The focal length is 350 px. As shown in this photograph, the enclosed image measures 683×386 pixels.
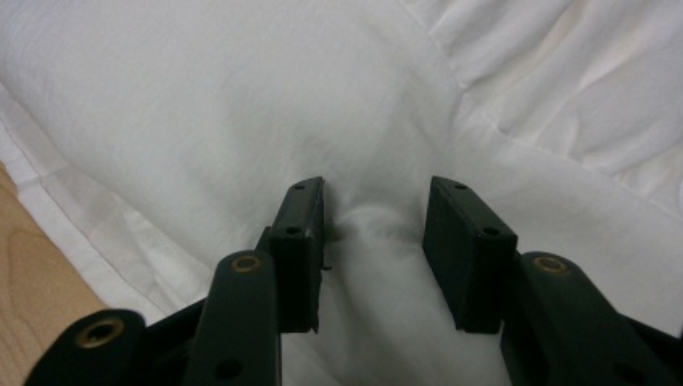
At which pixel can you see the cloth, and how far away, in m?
(374, 234), 0.128 m

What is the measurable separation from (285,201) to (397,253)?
5.0 cm

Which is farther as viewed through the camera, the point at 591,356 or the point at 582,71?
the point at 582,71

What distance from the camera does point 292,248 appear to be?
0.251ft

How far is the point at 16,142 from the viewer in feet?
0.55

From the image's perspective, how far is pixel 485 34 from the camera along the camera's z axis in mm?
133

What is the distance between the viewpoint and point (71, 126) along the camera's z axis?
6.08 inches

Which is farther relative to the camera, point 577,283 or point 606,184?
point 606,184

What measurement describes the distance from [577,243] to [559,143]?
0.04 m

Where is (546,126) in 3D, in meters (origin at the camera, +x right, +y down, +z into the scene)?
(0.075, -0.024, 0.126)

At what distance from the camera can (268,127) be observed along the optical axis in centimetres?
14.0

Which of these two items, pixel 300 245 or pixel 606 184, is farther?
pixel 606 184

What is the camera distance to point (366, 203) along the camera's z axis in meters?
0.13

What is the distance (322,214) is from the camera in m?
0.12

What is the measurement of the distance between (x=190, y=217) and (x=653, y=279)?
158 mm

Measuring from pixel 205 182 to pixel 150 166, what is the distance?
25 mm

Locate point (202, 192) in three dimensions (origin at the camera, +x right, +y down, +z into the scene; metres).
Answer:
(-0.054, 0.000, 0.137)

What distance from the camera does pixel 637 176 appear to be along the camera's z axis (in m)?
0.12
